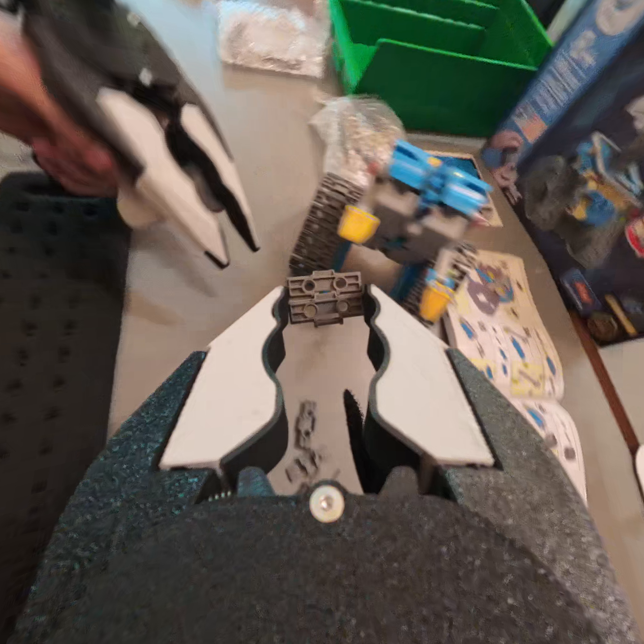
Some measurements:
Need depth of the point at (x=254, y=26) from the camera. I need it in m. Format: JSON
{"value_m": 0.399}
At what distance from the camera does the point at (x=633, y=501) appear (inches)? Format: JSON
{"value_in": 11.4}
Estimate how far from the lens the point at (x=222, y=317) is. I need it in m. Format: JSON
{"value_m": 0.272}
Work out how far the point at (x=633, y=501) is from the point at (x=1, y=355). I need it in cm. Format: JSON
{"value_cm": 57.1}
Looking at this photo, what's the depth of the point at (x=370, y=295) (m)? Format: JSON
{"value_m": 0.122}
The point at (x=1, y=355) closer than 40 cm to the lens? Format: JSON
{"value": true}
